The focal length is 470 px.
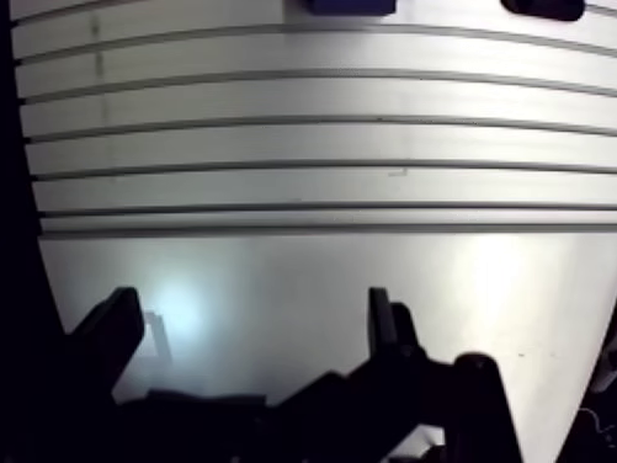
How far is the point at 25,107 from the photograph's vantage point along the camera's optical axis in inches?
19.59

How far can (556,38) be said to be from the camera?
0.46 m

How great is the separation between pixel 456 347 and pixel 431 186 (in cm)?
23.2

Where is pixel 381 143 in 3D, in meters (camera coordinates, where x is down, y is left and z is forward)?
(-0.097, -0.079, 0.510)

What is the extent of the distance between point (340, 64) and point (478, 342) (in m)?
0.40

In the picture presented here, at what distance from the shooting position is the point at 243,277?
0.57 meters

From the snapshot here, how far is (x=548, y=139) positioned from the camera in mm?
498

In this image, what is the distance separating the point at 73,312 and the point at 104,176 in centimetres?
20.4

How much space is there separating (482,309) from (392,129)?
26.4 cm

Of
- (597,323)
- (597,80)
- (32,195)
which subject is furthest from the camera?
(597,323)

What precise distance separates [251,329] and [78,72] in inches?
15.25

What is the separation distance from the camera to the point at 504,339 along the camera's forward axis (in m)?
0.60

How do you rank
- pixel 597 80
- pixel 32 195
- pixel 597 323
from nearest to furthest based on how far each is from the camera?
pixel 597 80 < pixel 32 195 < pixel 597 323

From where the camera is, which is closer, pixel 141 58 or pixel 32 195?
pixel 141 58

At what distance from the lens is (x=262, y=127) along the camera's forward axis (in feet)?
1.66

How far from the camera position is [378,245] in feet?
1.80

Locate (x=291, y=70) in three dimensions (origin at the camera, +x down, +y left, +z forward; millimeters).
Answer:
(-172, 20, 487)

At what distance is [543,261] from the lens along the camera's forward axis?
1.803 feet

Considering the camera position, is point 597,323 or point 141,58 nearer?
point 141,58

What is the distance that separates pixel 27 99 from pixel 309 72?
352mm

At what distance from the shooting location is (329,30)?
46.4cm

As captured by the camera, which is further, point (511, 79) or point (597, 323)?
point (597, 323)

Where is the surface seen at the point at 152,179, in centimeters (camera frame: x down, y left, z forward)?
(-6.2, 18.4, 53.2)
